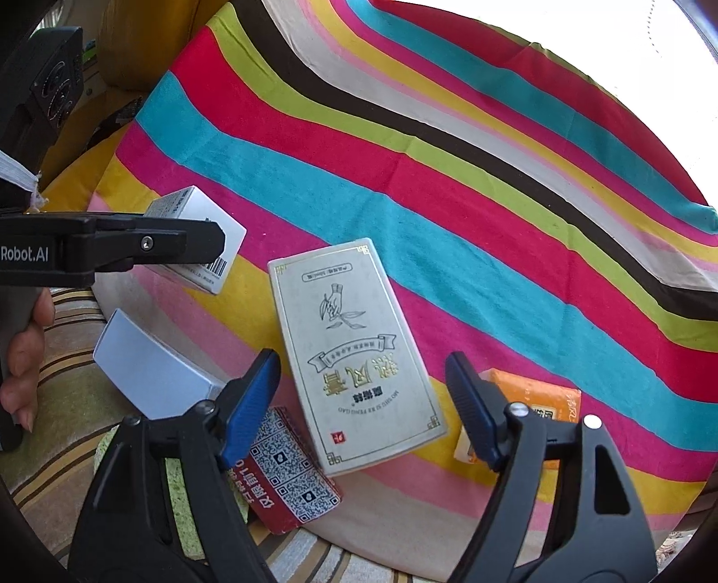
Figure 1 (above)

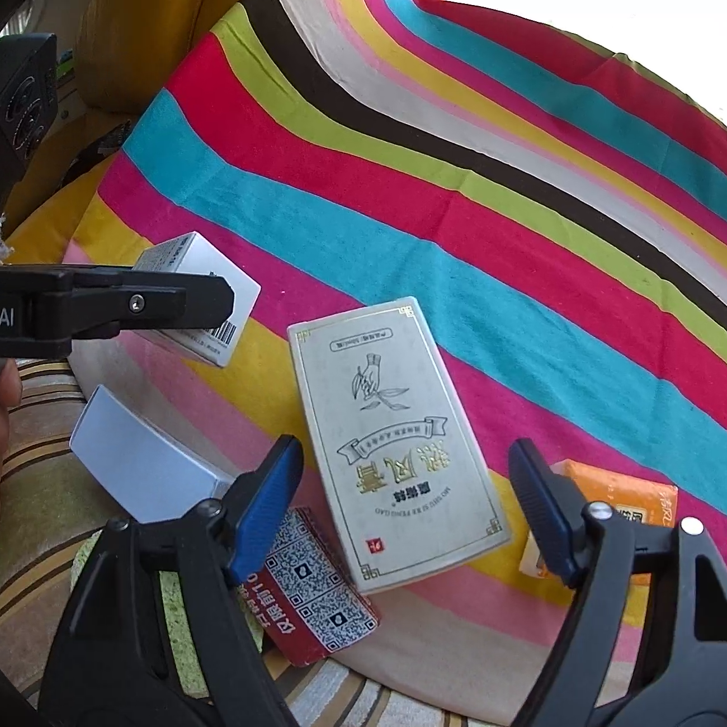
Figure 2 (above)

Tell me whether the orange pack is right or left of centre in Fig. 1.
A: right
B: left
A
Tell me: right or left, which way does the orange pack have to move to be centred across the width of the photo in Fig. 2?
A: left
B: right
A
